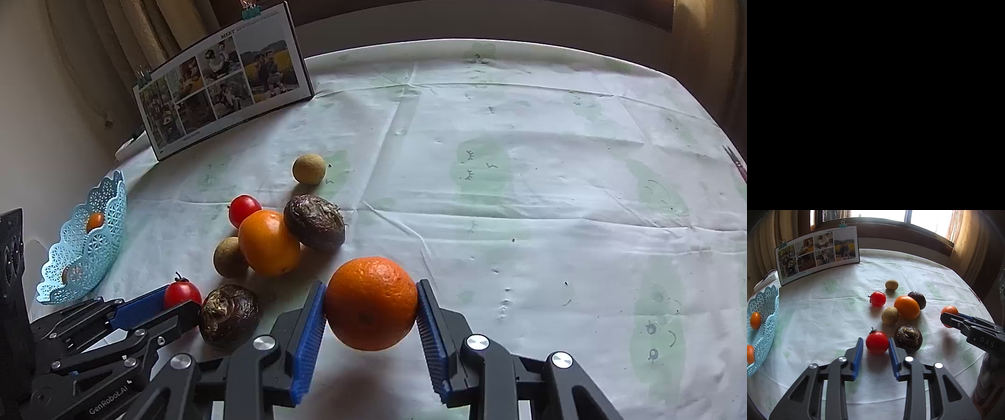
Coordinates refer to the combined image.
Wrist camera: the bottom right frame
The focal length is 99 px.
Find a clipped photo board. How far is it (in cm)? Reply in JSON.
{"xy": [817, 255], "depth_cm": 23.0}
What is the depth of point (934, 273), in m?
0.326
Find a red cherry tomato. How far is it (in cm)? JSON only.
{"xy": [877, 342], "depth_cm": 11.0}
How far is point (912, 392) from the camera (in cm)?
4.3
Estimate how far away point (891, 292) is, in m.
0.210
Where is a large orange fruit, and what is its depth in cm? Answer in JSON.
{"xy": [906, 306], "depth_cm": 14.5}
